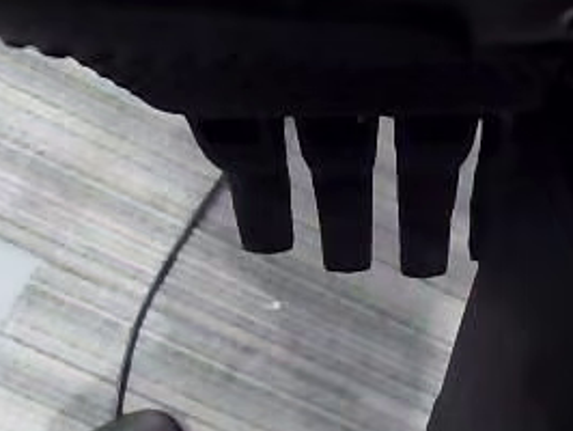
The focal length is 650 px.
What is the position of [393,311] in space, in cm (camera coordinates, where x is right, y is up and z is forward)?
(9.7, -8.9, 60.5)

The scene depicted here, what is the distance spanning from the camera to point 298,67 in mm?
65

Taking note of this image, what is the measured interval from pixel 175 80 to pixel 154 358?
56.0 centimetres

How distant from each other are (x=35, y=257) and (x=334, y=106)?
631 millimetres

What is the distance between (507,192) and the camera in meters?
0.062

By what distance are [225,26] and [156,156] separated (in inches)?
24.81

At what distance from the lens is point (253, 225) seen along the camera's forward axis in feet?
0.511

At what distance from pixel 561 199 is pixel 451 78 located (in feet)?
0.054

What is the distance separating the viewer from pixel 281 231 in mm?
160

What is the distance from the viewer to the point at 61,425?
617 millimetres

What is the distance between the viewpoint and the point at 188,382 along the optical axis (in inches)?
23.47

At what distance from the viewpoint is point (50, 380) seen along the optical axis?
0.629 meters

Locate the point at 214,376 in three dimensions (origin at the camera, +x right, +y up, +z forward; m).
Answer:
(-0.064, -0.143, 0.597)

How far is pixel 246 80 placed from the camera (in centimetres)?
6.9

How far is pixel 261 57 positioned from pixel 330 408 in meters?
0.553

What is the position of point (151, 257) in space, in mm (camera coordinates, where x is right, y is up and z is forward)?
(-120, -42, 651)

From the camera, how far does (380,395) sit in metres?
0.582

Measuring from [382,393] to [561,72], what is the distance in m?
0.556
